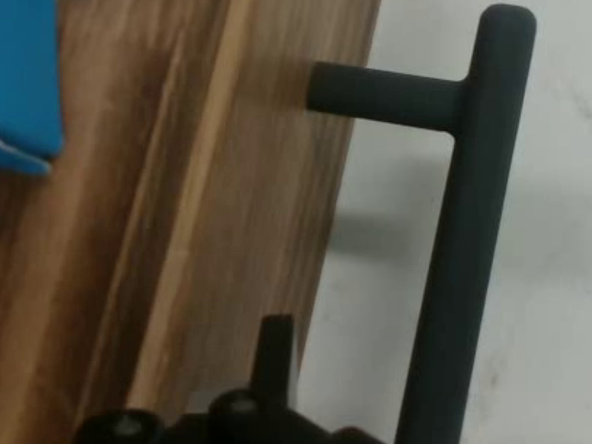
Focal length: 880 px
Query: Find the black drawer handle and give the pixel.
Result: (469, 254)
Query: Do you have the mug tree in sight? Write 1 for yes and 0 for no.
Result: 0
